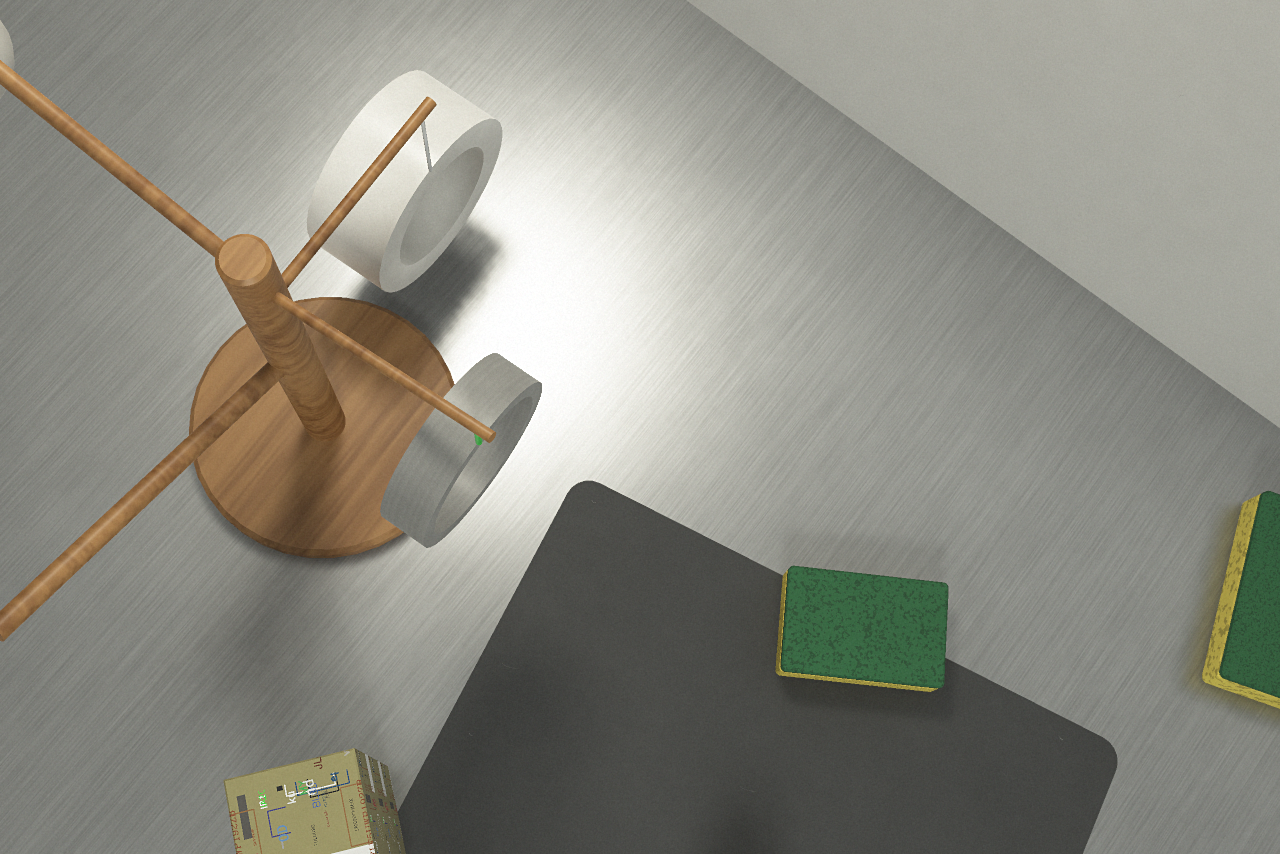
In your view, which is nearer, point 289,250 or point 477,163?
point 477,163

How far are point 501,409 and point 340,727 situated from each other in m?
0.279

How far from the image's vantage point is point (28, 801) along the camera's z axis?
83.3 centimetres

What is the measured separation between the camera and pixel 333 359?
896mm

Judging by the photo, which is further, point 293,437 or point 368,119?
point 293,437

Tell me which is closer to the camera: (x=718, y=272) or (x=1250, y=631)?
(x=1250, y=631)

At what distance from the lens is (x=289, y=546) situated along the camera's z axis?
865mm

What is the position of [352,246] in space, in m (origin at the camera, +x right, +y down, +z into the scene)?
(-0.151, -0.095, 0.804)

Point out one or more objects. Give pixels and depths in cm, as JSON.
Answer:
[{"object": "sponge", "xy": [862, 629], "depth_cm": 86.1}]

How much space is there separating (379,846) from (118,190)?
0.449 meters

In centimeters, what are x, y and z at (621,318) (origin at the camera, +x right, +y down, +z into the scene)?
(-1.1, -6.6, 92.8)

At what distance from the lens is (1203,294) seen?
87.5 cm

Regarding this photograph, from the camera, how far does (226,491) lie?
871 millimetres

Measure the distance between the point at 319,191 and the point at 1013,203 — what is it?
1.363ft

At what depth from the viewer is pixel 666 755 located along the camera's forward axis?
86.0 cm

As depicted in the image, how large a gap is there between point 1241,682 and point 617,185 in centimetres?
46.7

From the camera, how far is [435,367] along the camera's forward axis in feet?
2.947

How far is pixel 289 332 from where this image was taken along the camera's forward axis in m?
0.708
